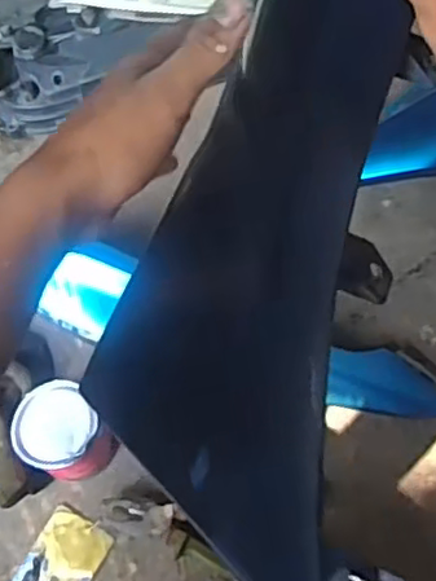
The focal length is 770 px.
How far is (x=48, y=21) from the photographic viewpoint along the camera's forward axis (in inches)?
31.83

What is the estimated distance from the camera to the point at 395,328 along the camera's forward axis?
2.367 ft

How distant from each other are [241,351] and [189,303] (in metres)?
0.03

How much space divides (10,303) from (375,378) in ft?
1.39

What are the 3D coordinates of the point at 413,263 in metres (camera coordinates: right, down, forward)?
(0.190, -0.027, 0.748)

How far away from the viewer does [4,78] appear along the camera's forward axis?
810mm

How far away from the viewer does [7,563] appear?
0.66 metres

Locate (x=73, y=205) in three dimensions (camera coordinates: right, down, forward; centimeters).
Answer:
(-6.2, -3.7, 32.8)

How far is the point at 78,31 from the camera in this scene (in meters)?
0.80

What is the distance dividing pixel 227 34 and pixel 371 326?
0.44 meters

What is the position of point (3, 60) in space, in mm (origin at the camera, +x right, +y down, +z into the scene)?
(-230, -247, 814)

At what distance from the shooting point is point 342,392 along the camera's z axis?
663 millimetres

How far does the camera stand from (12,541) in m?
0.67

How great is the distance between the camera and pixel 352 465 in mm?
670

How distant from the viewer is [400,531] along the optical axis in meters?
0.64
